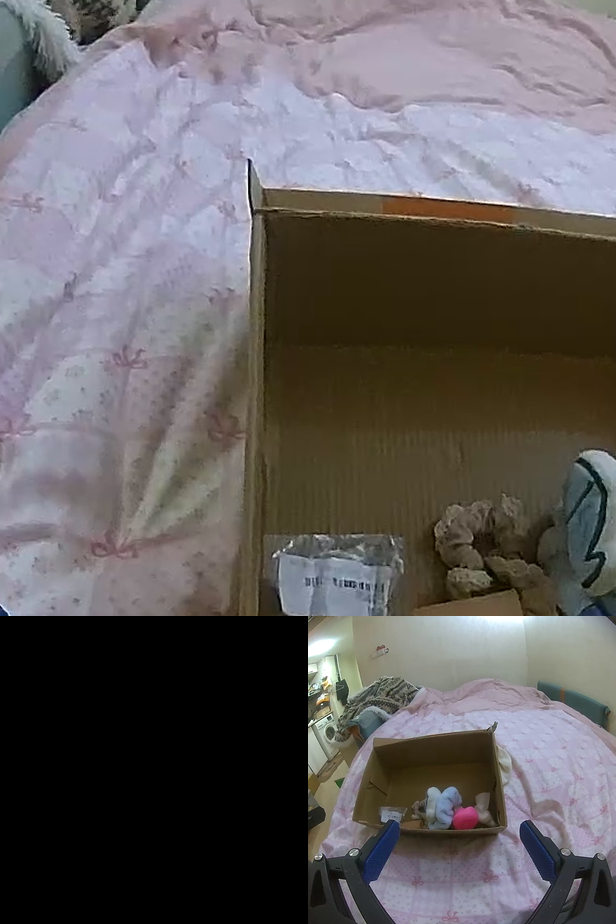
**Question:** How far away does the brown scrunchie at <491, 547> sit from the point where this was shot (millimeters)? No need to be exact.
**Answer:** ~314 millimeters

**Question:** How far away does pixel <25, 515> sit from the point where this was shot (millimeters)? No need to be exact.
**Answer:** ~317 millimeters

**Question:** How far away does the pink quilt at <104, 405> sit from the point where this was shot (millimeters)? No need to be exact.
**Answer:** ~379 millimeters

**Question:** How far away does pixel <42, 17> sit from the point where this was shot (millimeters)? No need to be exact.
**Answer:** ~625 millimeters

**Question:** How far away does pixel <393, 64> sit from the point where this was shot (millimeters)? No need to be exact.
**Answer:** ~1161 millimeters

